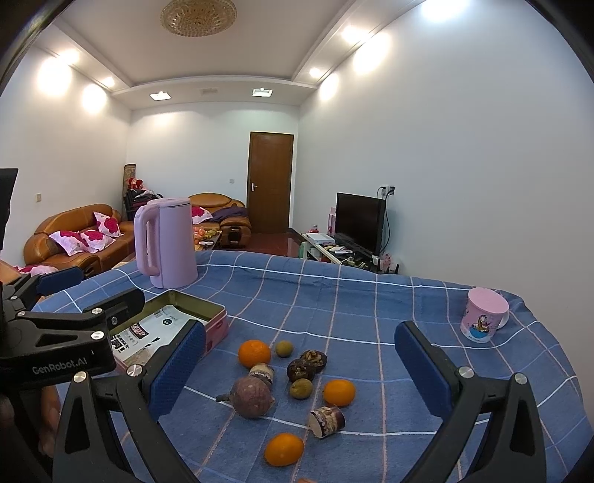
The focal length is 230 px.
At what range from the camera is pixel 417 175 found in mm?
1370

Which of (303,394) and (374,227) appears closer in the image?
(303,394)

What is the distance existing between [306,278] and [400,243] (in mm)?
1322

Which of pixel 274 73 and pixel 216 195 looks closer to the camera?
pixel 274 73

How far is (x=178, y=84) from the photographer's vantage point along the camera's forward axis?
2.591m

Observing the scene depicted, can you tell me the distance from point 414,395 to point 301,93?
14.614 feet

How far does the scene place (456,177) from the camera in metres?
1.041

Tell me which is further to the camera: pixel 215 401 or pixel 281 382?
pixel 281 382

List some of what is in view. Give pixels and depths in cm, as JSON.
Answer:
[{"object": "tin", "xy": [217, 319], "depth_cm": 33.8}, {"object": "brown round fruit", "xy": [252, 395], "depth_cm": 20.4}]

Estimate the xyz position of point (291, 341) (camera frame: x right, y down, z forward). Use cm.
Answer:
(-1.4, 14.4, 36.4)

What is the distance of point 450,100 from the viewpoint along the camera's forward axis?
92.5 centimetres

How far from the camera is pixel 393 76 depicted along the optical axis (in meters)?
1.365

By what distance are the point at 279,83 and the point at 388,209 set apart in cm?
295.7

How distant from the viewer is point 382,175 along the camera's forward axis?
1766 millimetres

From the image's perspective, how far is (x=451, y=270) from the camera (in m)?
1.137

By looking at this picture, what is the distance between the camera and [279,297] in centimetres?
50.6

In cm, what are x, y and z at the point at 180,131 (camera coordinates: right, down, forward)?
(-231.5, -240.6, 351.6)

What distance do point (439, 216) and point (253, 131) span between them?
3943 millimetres
